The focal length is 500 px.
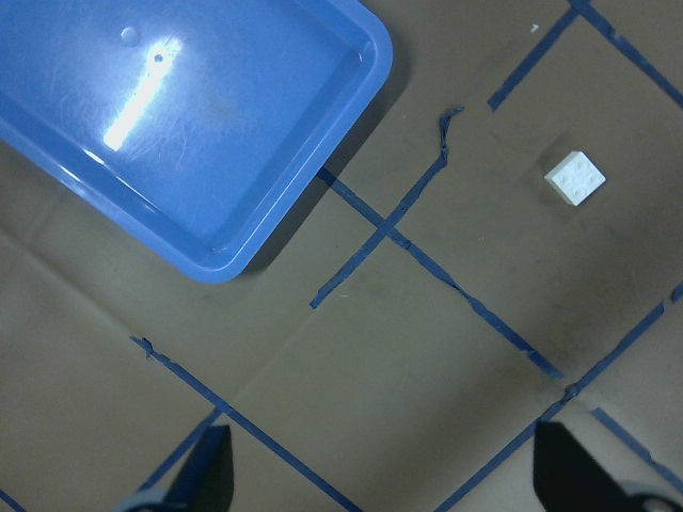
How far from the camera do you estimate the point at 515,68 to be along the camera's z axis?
410 mm

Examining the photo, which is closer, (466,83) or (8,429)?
(466,83)

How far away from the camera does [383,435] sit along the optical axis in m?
0.488

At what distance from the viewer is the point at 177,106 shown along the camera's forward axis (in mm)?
433

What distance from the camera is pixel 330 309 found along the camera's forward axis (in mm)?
464

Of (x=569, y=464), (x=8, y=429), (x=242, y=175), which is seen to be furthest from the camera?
(x=8, y=429)

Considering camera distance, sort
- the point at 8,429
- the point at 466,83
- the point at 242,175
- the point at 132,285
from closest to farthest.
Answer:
the point at 466,83 < the point at 242,175 < the point at 132,285 < the point at 8,429

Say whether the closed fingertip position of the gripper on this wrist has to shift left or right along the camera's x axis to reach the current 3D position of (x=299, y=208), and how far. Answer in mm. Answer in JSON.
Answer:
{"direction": "left", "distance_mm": 52}

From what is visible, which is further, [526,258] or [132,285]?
[132,285]

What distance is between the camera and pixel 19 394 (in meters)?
0.504

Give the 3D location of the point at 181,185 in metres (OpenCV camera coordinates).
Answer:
(-0.146, -0.064, 0.448)

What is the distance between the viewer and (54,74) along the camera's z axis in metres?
0.434

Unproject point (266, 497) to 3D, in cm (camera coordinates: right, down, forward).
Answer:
(-8.0, 24.9, 51.1)

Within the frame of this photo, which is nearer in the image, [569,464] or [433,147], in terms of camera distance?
[569,464]

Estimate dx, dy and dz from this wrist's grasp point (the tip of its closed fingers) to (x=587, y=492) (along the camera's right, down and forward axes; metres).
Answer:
(0.044, -0.003, -0.047)

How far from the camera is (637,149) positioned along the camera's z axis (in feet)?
1.371

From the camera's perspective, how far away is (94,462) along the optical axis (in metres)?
0.515

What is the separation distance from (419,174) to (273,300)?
0.177 metres

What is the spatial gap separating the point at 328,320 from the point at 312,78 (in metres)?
0.217

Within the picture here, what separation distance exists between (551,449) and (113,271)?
1.429ft

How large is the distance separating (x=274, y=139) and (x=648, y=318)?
1.221ft

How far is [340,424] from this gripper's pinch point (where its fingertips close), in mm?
346

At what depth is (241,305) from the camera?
46.8 cm

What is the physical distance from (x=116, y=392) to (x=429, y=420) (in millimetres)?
311

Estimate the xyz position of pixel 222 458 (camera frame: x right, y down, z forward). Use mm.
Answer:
(-33, 55, 134)

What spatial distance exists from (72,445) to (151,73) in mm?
382

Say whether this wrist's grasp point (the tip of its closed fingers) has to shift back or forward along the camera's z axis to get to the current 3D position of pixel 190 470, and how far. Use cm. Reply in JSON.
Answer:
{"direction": "back", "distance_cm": 4.1}
